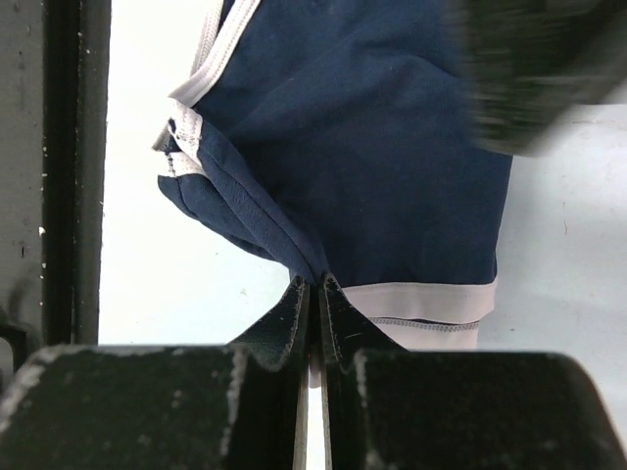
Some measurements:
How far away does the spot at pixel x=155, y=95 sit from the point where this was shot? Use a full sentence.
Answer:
Relative to the camera, the spot at pixel x=155, y=95 sits at a depth of 19.1 cm.
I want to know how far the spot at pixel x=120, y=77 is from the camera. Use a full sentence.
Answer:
The camera sees the spot at pixel x=120, y=77 at a depth of 19.3 cm.
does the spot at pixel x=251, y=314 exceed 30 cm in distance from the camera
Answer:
No
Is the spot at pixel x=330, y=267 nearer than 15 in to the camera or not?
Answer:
Yes
